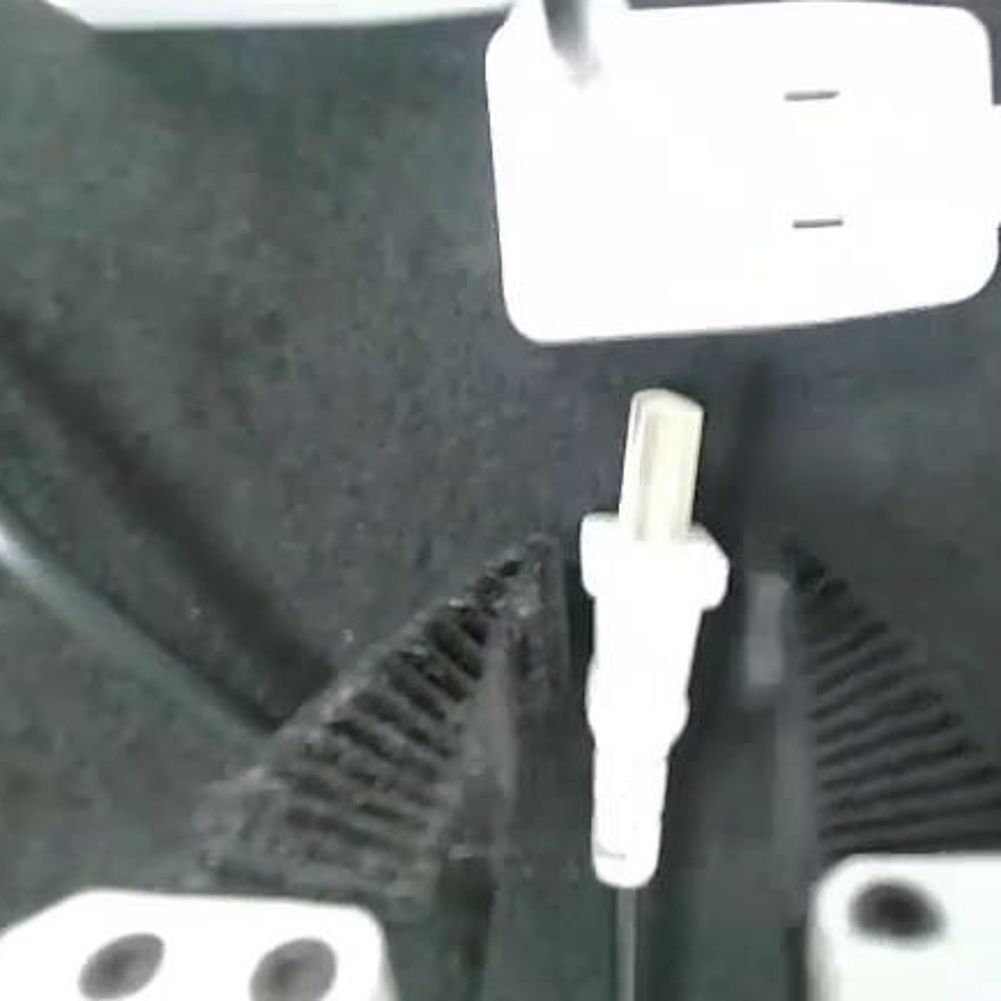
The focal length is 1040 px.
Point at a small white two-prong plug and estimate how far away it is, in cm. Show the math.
Location: (643, 647)
Edges: (654, 390), (654, 870)
Span in pixels = 870 − 390 = 480 px
Physical span ≈ 5.5 cm
Depth = focal length × physical span / span in pixels = 1040 × 5.5 / 480 = 11.9 cm
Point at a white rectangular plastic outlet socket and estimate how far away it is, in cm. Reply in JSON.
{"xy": [716, 173], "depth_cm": 10.4}
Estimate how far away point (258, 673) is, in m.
0.125
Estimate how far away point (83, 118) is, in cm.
11.5
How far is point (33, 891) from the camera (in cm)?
12.7
